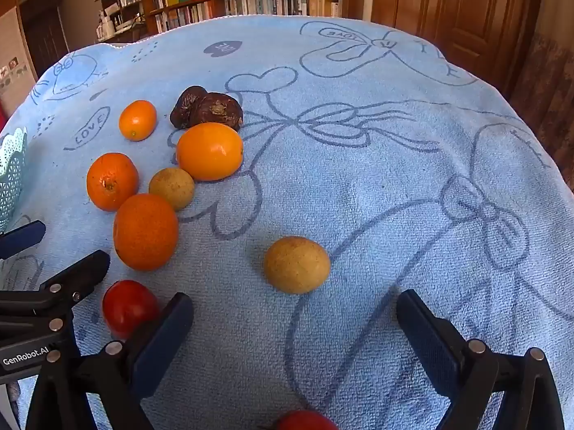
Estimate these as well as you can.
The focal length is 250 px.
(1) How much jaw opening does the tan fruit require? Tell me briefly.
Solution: The tan fruit has a width of 2.9 cm.
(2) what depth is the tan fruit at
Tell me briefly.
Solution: Measured from the camera, the tan fruit is 10.0 cm away.
